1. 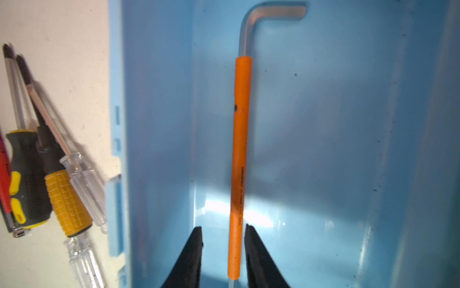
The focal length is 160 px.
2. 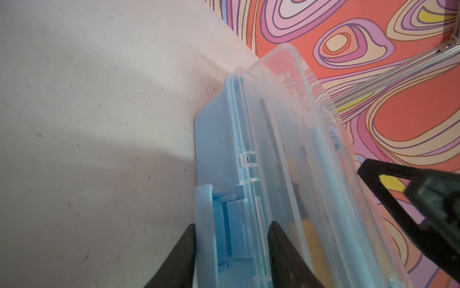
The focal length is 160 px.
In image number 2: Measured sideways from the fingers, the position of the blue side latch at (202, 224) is 1.5 centimetres to the left.
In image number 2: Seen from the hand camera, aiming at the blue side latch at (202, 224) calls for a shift up.
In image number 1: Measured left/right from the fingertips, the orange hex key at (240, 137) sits 1.5 centimetres to the right.
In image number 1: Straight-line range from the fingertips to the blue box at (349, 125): 11.0 centimetres.
